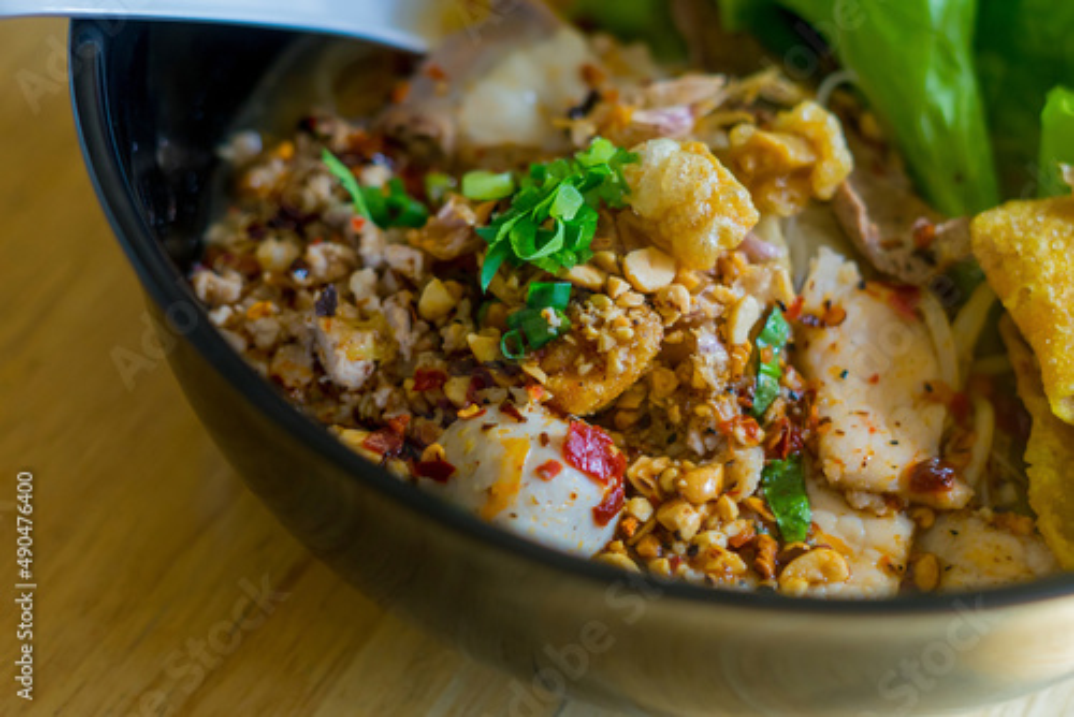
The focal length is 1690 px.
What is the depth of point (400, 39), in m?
0.34
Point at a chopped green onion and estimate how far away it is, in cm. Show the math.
Location: (557, 209)
Endpoints: (482, 271), (630, 153)
Apparent size = √((630 − 482)² + (271 − 153)²) = 189 px
True size ≈ 3.1 cm
Distance from the camera = focal length × true size ÷ apparent size = 1690 × 3.1 ÷ 189 = 27.7 cm
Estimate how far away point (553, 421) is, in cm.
26.4
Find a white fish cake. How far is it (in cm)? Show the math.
Location: (873, 385)
Endpoints: (828, 250), (909, 499)
Apparent size = √((909 − 828)² + (499 − 250)²) = 262 px
True size ≈ 4.5 cm
Distance from the camera = focal length × true size ÷ apparent size = 1690 × 4.5 ÷ 262 = 29.0 cm
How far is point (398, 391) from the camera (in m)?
0.28
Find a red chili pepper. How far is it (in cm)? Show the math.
Location: (593, 454)
Endpoints: (568, 428), (621, 479)
Apparent size = √((621 − 568)² + (479 − 428)²) = 74 px
True size ≈ 1.2 cm
Distance from the camera = focal length × true size ÷ apparent size = 1690 × 1.2 ÷ 74 = 27.4 cm
